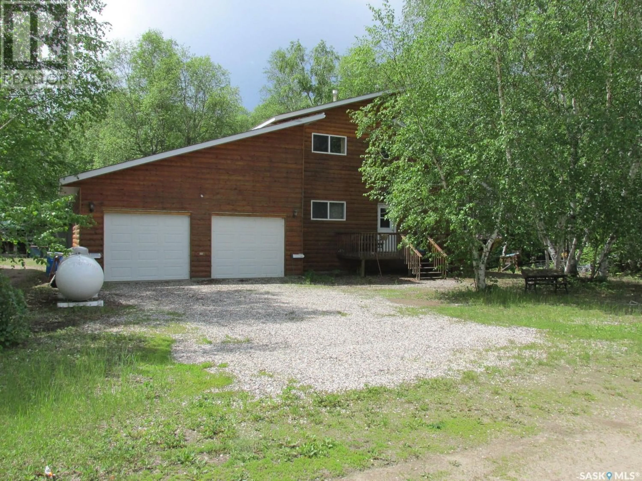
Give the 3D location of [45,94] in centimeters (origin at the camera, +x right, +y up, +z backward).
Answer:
(-739, 393, -1266)

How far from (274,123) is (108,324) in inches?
431

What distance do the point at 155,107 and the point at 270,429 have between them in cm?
2896

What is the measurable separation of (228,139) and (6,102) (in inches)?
247

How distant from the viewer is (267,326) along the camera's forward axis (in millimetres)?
8016

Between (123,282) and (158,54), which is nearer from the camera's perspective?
(123,282)

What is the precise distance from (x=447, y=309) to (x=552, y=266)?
10105mm

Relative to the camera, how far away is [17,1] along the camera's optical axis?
12867 mm

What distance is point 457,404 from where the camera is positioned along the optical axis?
4438 mm

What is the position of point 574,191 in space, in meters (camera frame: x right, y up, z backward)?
(6.53, 1.26, -12.14)

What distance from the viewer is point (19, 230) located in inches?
255

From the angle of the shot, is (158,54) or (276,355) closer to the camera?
(276,355)

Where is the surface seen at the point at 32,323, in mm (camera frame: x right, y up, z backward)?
(-4737, -1360, -7742)

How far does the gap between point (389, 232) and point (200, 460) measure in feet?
47.0

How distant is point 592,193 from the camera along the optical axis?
12.2m

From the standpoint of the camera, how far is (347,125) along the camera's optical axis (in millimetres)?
17422

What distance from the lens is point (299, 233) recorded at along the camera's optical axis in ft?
53.3

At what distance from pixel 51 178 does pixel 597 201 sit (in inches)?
553

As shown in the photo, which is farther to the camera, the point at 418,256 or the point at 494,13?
the point at 418,256

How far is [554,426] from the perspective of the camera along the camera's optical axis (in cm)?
402

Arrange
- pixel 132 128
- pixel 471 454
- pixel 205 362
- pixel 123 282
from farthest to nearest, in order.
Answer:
pixel 132 128, pixel 123 282, pixel 205 362, pixel 471 454

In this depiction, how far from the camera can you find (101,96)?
1355 cm

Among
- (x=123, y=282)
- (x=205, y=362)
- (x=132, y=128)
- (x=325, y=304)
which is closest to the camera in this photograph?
(x=205, y=362)
